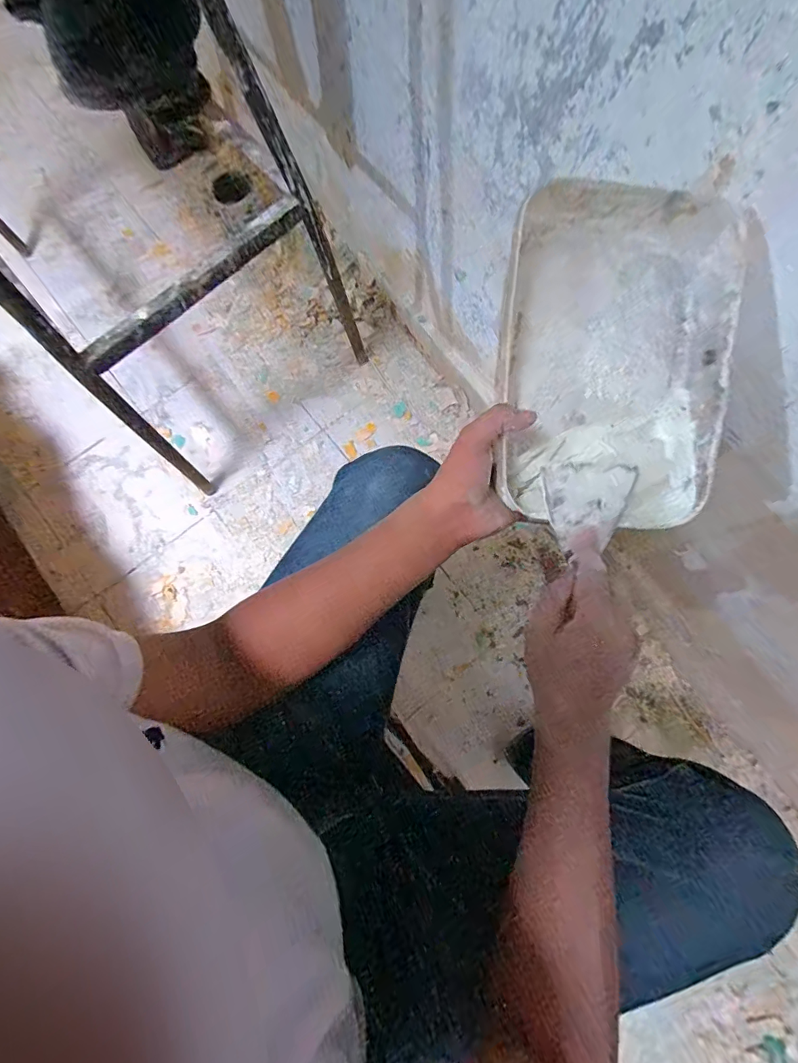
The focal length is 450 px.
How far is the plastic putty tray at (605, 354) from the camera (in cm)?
39.2
